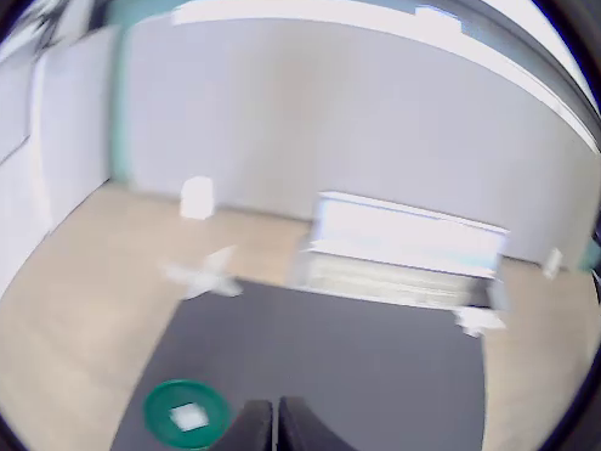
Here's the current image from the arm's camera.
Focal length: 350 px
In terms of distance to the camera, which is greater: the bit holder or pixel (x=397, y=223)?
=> No bit holder in view
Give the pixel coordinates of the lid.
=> (x=164, y=416)
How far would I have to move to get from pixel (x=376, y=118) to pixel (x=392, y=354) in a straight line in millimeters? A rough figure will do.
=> 291
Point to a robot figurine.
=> No robot figurine in view
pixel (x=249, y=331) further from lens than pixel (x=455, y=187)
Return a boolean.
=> False
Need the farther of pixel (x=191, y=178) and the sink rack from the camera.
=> Not in the image
